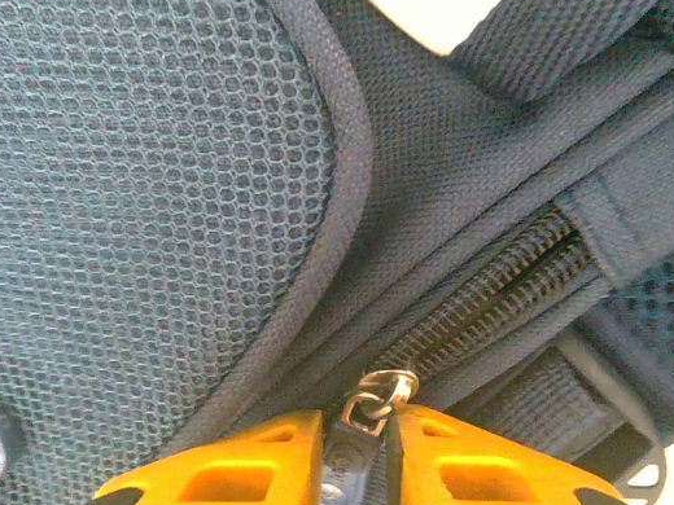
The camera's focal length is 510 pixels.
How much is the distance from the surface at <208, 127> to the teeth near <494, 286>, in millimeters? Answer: 54
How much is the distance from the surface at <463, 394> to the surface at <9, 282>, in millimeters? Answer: 81
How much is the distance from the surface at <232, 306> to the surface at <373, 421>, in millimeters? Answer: 34
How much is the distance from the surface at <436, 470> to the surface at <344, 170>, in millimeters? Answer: 45
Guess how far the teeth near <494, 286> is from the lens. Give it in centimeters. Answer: 8.9
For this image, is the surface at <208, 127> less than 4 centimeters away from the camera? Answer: nope
